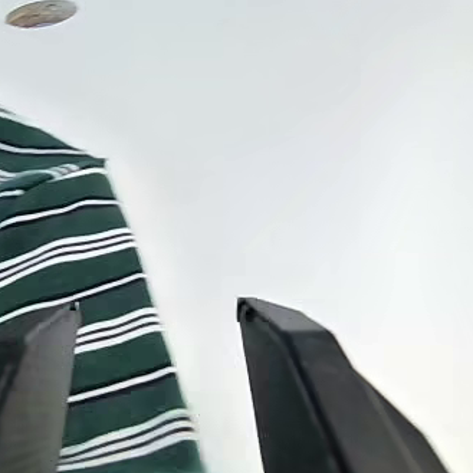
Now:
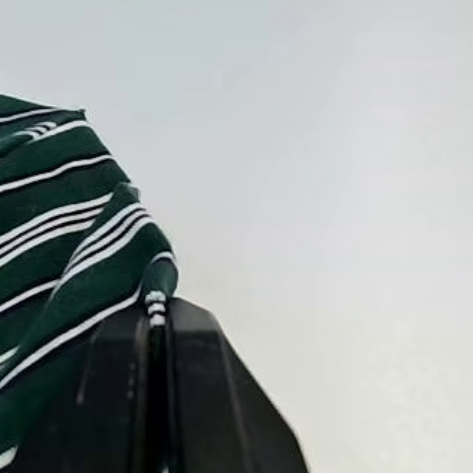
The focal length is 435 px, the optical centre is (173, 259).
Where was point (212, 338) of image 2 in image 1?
on the gripper
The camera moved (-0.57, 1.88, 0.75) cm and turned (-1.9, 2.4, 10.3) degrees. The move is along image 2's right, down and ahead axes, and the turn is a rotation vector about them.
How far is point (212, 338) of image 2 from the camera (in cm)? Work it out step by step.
Match in image 1: it moves with the camera, so can't triangulate
Depth by eye ≈ 7.6 cm
